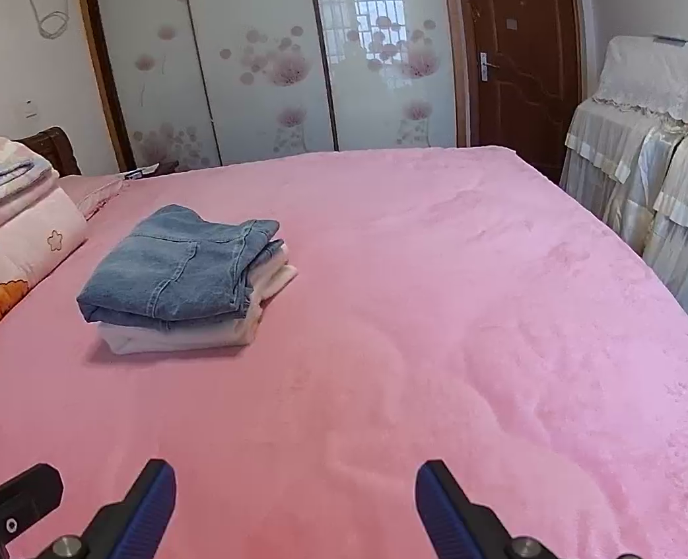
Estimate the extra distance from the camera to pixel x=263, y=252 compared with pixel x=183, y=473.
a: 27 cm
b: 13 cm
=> a
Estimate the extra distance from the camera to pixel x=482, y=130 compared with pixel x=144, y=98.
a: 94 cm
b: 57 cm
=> b
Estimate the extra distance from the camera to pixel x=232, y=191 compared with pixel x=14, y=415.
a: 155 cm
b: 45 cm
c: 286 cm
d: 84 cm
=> d
